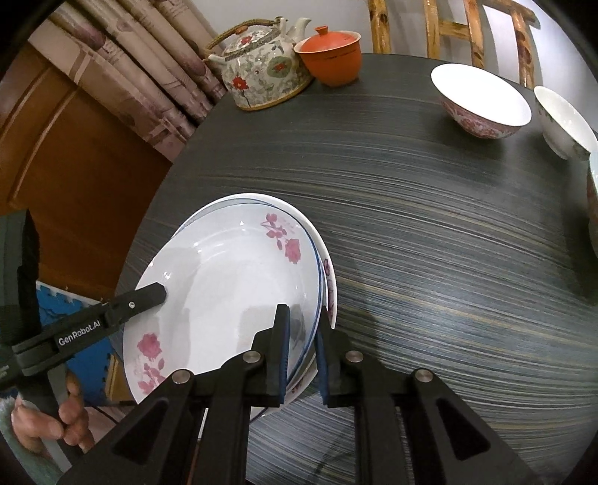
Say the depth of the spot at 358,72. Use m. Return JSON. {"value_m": 0.254}
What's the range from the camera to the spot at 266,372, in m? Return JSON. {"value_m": 0.072}
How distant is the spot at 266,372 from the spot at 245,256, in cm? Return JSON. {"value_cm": 11.2}
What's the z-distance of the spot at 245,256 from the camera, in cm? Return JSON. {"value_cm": 17.3}
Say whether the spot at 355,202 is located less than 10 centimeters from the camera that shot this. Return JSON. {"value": false}
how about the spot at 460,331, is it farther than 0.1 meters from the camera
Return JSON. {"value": true}
